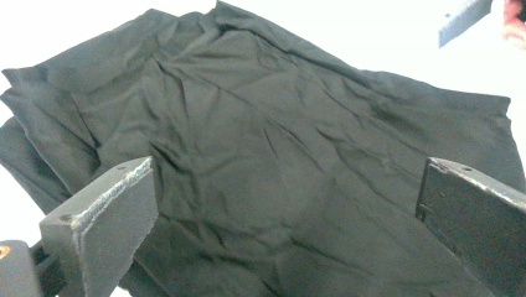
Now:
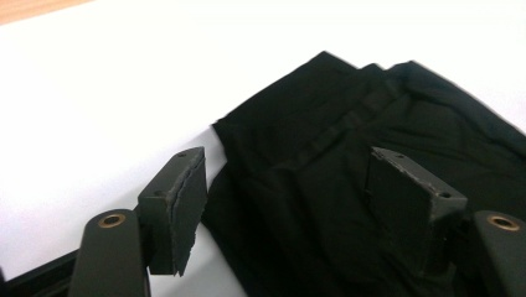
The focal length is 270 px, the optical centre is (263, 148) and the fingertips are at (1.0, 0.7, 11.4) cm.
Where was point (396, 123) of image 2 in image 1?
[202, 50]
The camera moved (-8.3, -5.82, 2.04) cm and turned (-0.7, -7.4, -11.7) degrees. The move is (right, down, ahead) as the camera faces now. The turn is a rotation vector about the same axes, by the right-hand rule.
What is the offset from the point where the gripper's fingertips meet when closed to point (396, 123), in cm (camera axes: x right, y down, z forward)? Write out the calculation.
Same point in image 1: (202, 50)
Lens distortion: small
Corrected for the turn = (202, 50) rotated by (0.7, 7.4, 11.7) degrees = (258, 41)
Parallax in x = 258 - 396 = -138 px
Pixels from centre = 258 - 263 = -5 px
Depth = (focal length · move right - pixels from centre · move ahead) / parallax = (270 · (-8.3) - (-5) · 2.04) / (-138) = (-2241 - (-10.2)) / (-138) = -2230.8 / (-138) = 16.2 cm
Right of the camera = (x - centre x) · depth / focal length = (396 - 263) · 16.2 / 270 = 8.0 cm
Down from the camera = (y - centre y) · depth / focal length = (123 - 148) · 16.2 / 270 = -1.5 cm
Offset = (right, down, depth) - fingertips = (8.0, -1.5, 16.2) - (1.0, 0.7, 11.4) = (7.0, -2.2, 4.8) cm
Between the fingers? no
